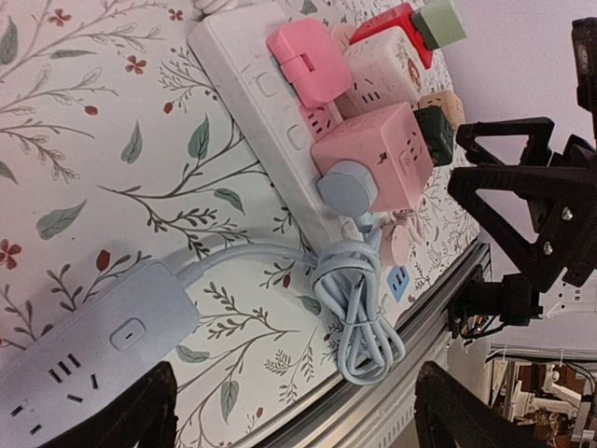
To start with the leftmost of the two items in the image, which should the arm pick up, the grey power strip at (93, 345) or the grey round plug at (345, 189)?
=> The grey power strip.
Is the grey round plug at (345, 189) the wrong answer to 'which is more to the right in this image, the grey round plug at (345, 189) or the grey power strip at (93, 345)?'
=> No.
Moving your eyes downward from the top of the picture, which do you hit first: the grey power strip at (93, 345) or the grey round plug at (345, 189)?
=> The grey round plug.
